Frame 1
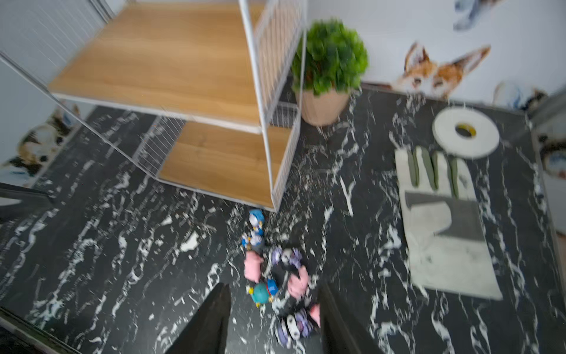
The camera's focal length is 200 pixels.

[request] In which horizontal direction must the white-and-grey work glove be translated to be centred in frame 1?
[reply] Left.
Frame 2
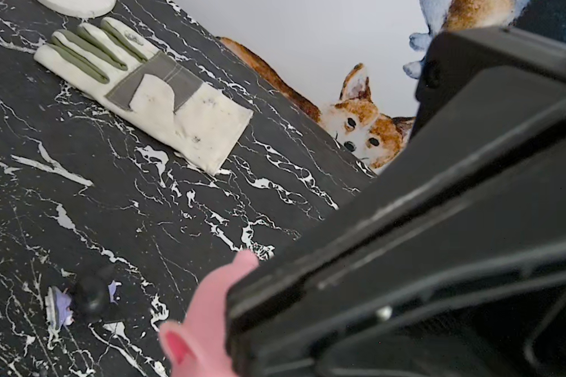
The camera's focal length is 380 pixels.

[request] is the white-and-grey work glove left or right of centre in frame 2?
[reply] Left.
